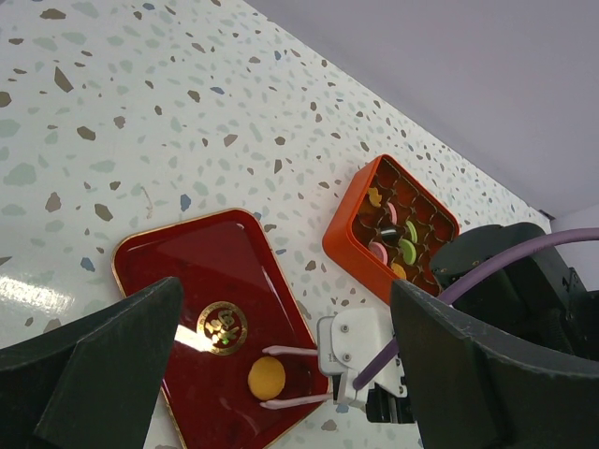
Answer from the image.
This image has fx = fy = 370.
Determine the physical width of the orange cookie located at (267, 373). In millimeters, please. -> I'd estimate 40 mm.
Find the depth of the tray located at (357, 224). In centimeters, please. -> 50 cm.
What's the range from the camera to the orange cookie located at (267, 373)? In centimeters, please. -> I'd say 38 cm.
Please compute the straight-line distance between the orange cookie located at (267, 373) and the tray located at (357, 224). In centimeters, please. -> Approximately 23 cm.
